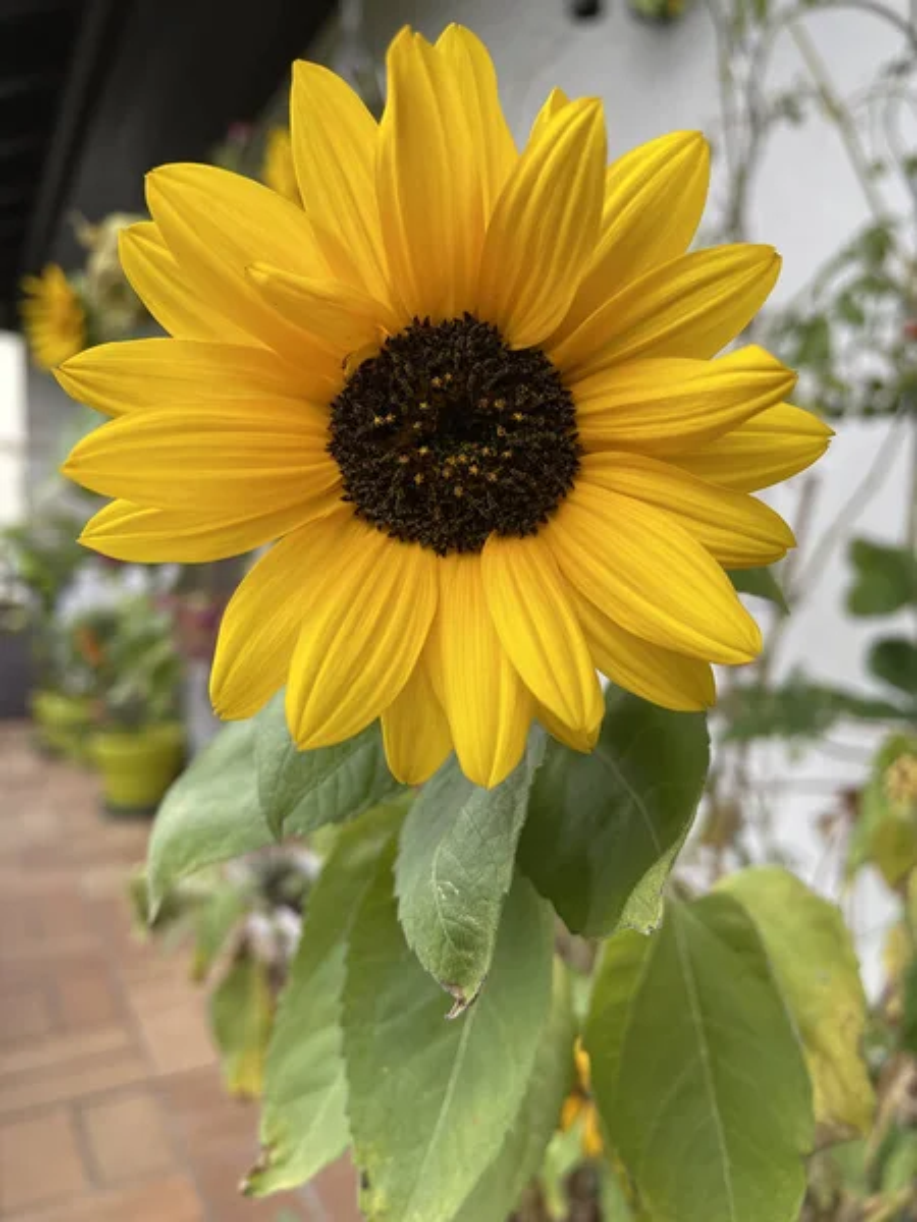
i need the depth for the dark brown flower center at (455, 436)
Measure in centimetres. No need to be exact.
Looks like 34 centimetres.

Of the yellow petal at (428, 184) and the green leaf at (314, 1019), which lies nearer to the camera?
the yellow petal

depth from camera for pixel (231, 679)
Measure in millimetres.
Roughly 311 millimetres from the viewpoint.

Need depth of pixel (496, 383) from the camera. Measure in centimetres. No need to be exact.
It's roughly 33 centimetres from the lens.

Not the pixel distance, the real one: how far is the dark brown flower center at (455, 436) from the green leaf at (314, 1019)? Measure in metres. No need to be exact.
About 0.15 metres apart.

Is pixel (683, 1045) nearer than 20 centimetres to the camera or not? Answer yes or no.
no

